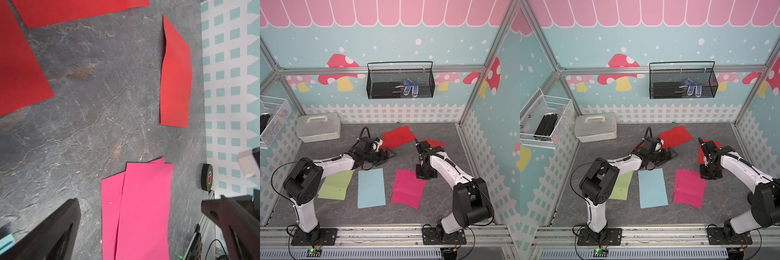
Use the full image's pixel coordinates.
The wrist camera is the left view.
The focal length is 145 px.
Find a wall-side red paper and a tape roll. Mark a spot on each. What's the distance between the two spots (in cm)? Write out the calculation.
Wall-side red paper: pixel (175, 79), depth ≈ 33.1 cm
Tape roll: pixel (206, 177), depth ≈ 49.0 cm
Difference in the image plane ≈ 29.6 cm
Depth difference = 49.0 - 33.1 = 15.9 cm
Straight-line distance = sqrt(difference in the image plane^2 + depth difference^2) = sqrt(29.6^2 + 15.9^2) = 33.6 cm
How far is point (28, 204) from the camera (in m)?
0.122
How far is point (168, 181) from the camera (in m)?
0.314
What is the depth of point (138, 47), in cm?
23.1
